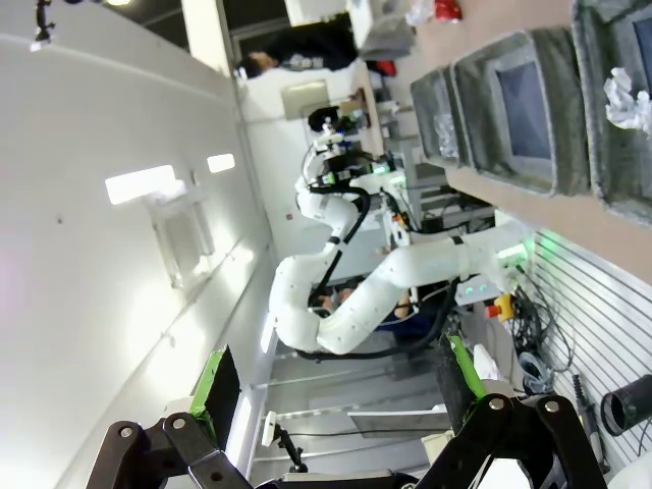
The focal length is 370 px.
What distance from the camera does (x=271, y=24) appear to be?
5.009m

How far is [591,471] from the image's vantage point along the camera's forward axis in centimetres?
6.1

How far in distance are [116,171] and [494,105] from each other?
268.1 centimetres

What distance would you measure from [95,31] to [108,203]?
1557mm

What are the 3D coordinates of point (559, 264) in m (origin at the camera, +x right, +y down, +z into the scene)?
(0.550, 0.027, 0.744)

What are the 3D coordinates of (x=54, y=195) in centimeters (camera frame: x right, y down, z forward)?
(-157.0, -33.7, 176.6)

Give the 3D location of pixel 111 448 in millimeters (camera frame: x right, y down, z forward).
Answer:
(-58, 54, 81)

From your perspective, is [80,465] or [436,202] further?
[436,202]

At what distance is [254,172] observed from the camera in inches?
230.78

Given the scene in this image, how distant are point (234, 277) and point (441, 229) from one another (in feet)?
9.104

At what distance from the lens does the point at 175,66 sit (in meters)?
3.982

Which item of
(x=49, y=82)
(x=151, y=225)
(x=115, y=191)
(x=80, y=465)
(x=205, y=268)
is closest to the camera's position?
(x=80, y=465)

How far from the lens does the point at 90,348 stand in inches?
70.11

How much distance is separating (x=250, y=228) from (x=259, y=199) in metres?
0.712

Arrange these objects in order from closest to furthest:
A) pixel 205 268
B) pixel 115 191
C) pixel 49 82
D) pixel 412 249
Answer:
pixel 412 249
pixel 49 82
pixel 115 191
pixel 205 268

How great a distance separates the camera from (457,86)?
606mm

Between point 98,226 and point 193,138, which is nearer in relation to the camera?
point 98,226

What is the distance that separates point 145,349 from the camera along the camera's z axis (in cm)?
232.2

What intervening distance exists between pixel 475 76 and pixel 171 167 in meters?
3.391

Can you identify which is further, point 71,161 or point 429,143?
point 71,161

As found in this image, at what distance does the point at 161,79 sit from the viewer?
350.6 centimetres

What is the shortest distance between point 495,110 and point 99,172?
253.5cm

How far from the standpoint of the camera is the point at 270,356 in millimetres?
4755
